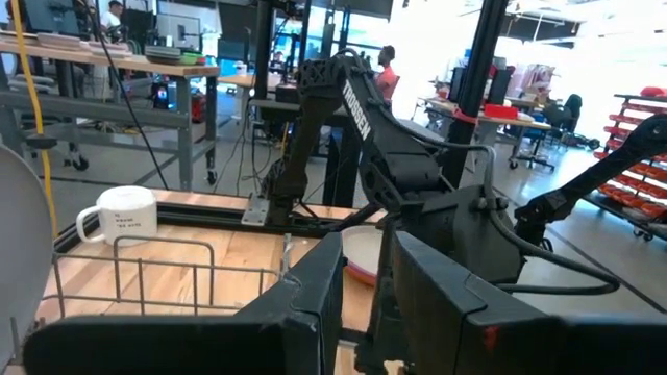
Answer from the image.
Input: Please tell me the depth of the spot at (482, 251) as seen from the camera.
Output: 25.8cm.
Input: Distance of the spot at (207, 70) from the lens?
Output: 234.1cm.
Input: How far does the camera sit from the spot at (490, 235)?
Output: 26.4cm.
Input: The spot at (538, 27) or the spot at (301, 268): which one is nearer the camera?
Output: The spot at (301, 268).
